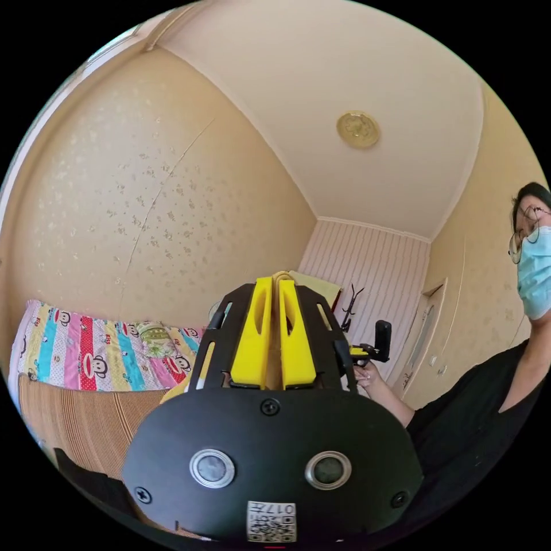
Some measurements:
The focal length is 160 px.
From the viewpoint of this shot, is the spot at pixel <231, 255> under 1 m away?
No
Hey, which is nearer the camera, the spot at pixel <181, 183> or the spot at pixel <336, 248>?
spot at pixel <181, 183>
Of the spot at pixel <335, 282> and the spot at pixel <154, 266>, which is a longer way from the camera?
spot at pixel <335, 282>
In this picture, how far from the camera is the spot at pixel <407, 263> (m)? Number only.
2.03
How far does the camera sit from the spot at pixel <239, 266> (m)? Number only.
1.85
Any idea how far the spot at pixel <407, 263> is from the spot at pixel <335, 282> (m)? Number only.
1.23
